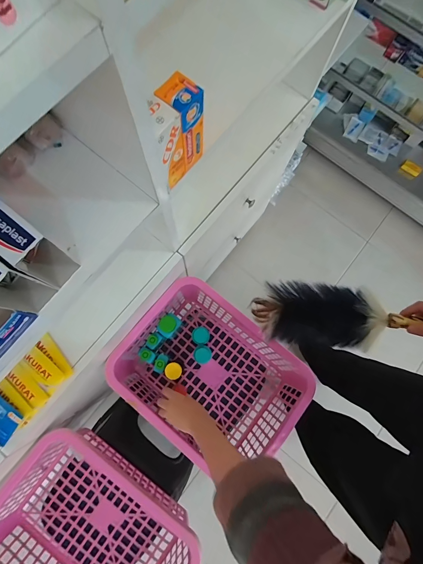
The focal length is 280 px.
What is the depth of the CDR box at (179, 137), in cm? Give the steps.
Opposite edges: (176, 71), (176, 185)
Physical size ≈ 13.5 cm
Size in pixels = 185 - 71 = 114 px
Depth = focal length * physical size / size in pixels = 280 * 13.5 / 114 = 33.2 cm
